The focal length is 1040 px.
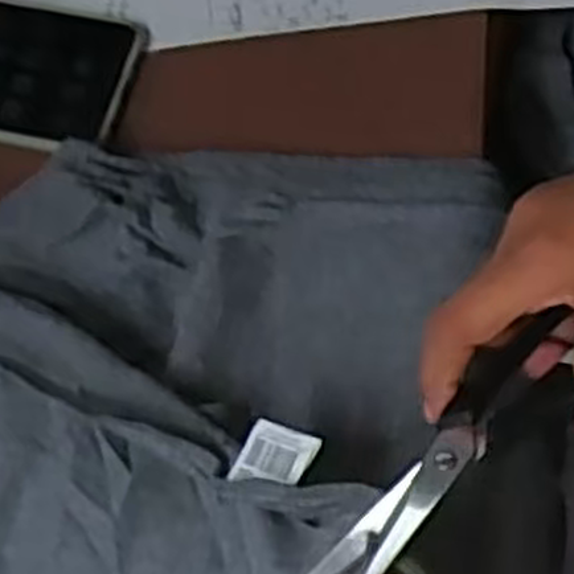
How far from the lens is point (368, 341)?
0.459 meters

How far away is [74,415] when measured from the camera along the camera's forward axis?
427 millimetres

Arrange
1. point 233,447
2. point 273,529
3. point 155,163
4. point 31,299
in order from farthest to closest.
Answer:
point 155,163
point 31,299
point 233,447
point 273,529

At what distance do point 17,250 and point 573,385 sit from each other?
0.262 metres

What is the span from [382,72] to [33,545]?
273 mm

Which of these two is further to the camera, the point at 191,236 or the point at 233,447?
the point at 191,236

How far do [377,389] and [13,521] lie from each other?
0.518 ft

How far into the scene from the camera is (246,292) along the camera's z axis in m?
0.474

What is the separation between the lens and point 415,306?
46.1cm

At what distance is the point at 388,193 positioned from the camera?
48.1cm

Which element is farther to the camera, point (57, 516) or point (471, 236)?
point (471, 236)

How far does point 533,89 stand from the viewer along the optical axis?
0.598m

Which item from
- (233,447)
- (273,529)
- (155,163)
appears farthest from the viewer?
(155,163)

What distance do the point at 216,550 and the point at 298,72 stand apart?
0.246m

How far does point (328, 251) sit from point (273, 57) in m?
0.119

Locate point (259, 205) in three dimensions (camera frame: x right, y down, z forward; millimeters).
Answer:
(-12, -38, 484)

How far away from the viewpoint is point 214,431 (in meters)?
0.419

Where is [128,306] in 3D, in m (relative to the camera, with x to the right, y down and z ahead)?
(-0.072, 0.009, 0.485)

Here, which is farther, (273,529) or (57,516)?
(57,516)

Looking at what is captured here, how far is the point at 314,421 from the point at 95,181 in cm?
14.9

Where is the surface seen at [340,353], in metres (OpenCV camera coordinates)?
(0.024, 0.029, 0.459)

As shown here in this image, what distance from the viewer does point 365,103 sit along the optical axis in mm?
511

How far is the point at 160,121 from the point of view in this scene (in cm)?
52.4
